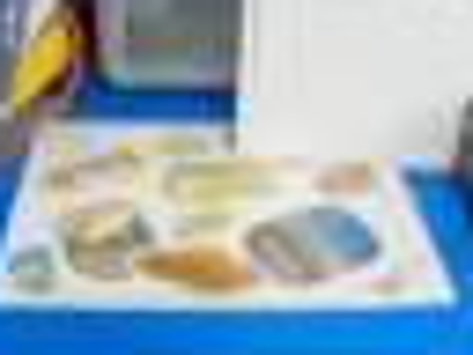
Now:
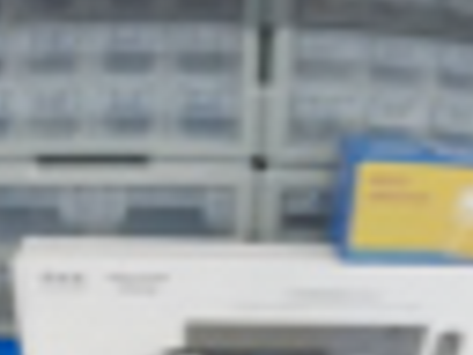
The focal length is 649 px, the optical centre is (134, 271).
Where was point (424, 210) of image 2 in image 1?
out of view
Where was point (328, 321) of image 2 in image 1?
out of view
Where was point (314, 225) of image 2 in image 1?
out of view
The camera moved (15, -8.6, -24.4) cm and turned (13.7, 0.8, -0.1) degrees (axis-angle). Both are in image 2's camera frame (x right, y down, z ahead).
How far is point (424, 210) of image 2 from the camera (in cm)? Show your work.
Match in image 1: out of view, so can't triangulate
Estimated depth ≈ 48.4 cm
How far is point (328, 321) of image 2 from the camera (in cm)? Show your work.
Match in image 1: out of view, so can't triangulate
Estimated depth ≈ 54.2 cm
